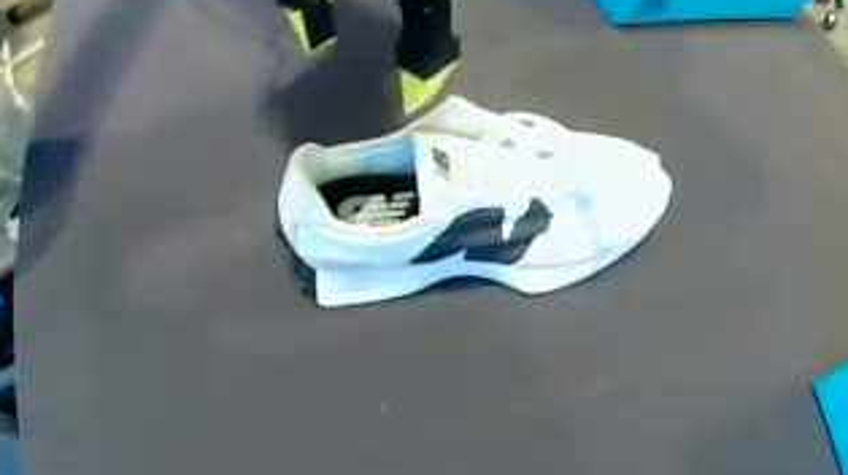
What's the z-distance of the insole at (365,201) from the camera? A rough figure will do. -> Around 16 inches
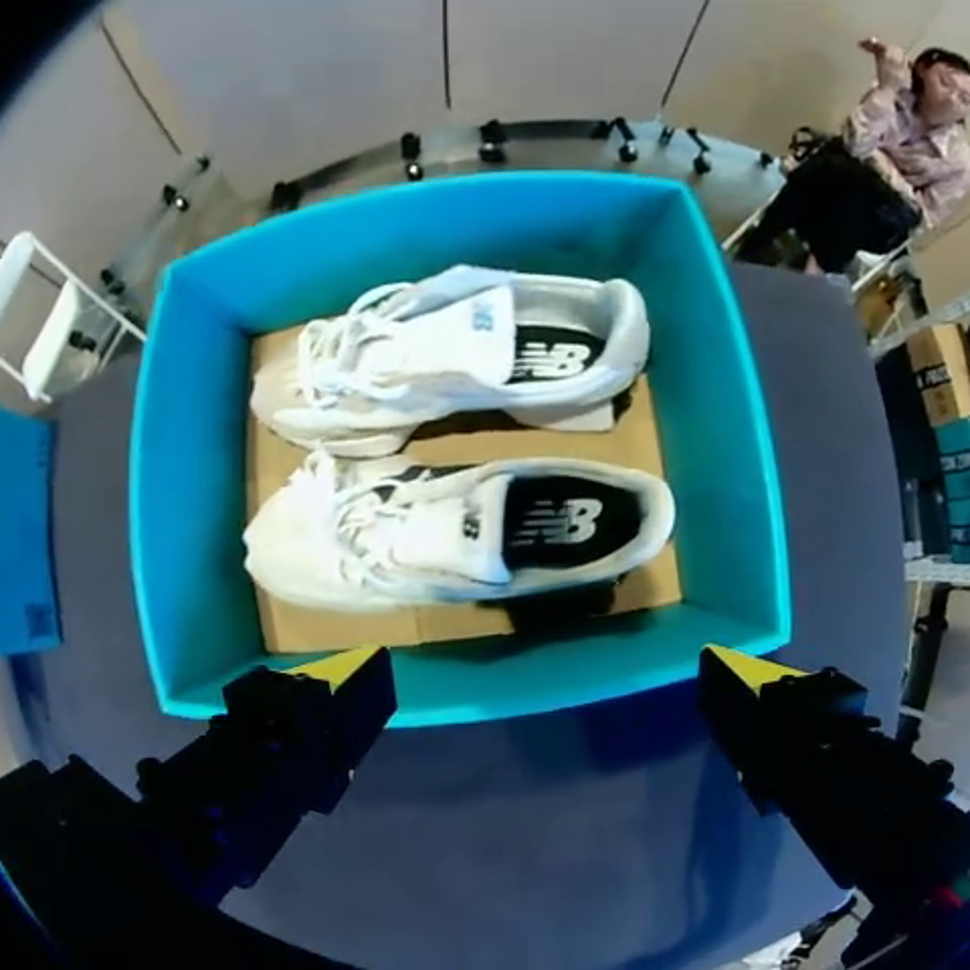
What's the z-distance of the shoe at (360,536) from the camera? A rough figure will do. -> Around 9 inches
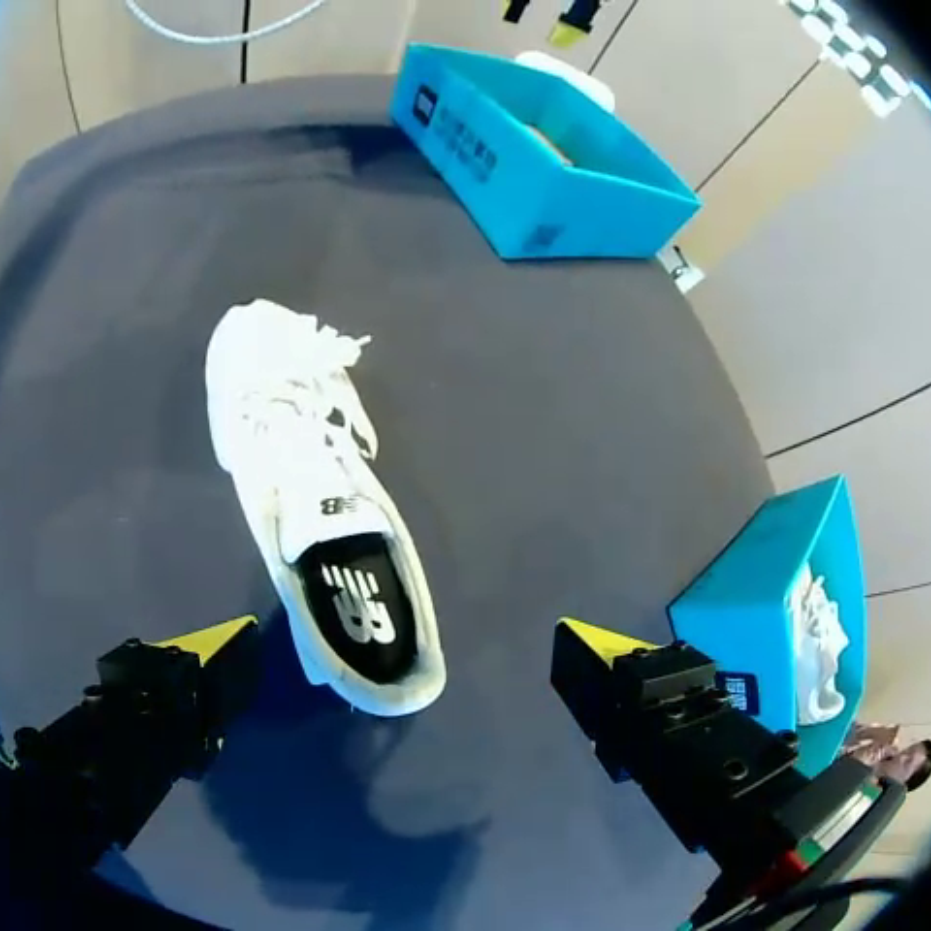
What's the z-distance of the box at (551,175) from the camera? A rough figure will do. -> Around 11 inches
